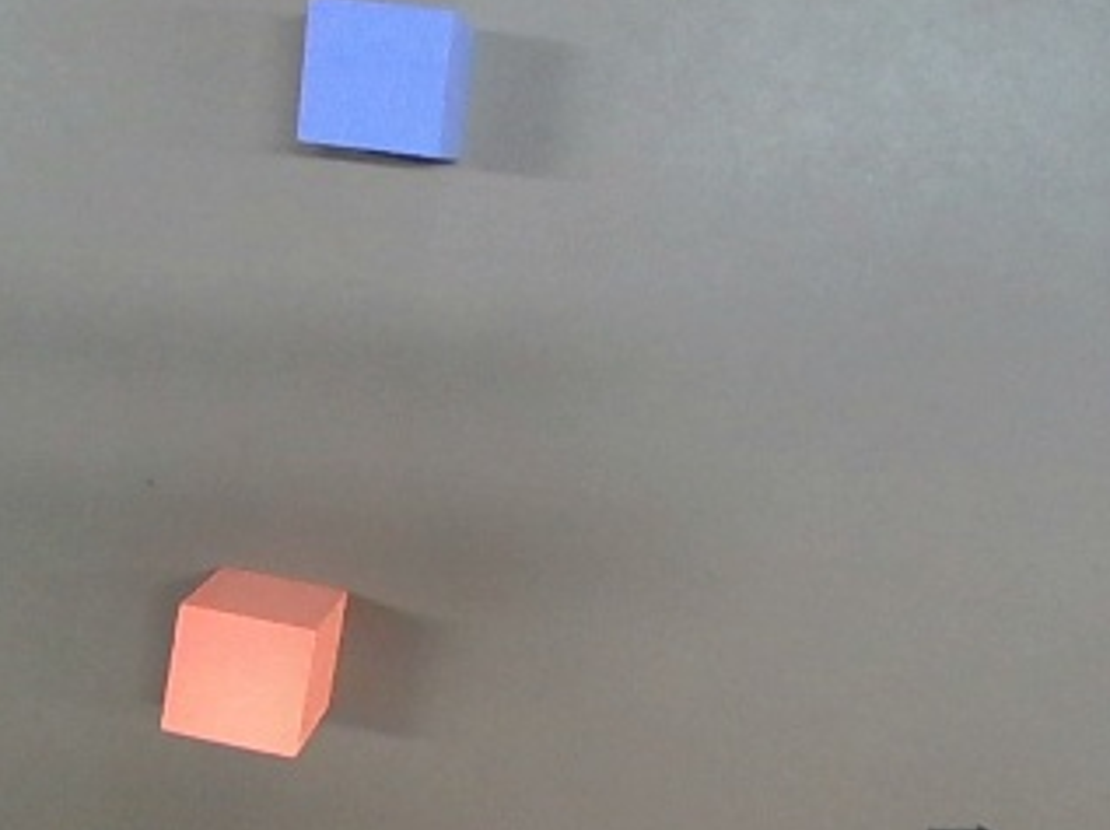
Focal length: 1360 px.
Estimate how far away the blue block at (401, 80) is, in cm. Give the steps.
Real size ≈ 6.7 cm
Endpoints: (302, 69), (465, 87)
Size in pixels = √((465 - 302)² + (87 - 69)²) = 164 px
Distance = focal length × real size / size in pixels = 1360 × 6.7 / 164 = 55.6 cm
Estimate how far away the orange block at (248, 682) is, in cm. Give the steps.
Real size ≈ 7.8 cm
Endpoints: (236, 743), (270, 575)
Size in pixels = √((270 - 236)² + (743 - 575)²) = 171 px
Distance = focal length × real size / size in pixels = 1360 × 7.8 / 171 = 62.0 cm
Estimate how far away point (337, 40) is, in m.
0.554
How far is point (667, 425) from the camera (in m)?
0.631
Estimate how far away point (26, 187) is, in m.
0.627
